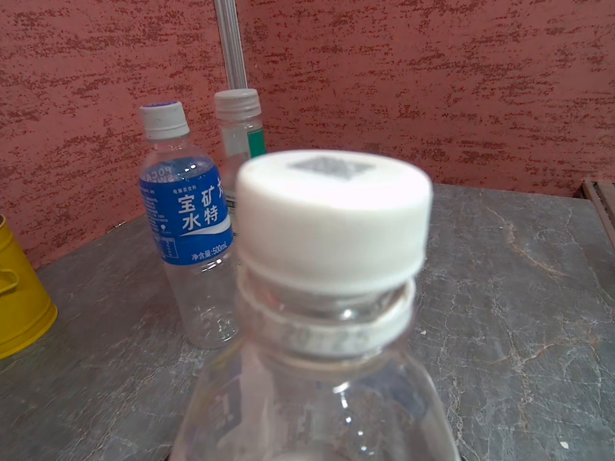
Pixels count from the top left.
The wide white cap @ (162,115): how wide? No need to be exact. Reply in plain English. Around 29mm, I'd say.
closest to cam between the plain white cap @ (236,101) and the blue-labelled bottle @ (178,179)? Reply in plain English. Pretty sure it's the blue-labelled bottle.
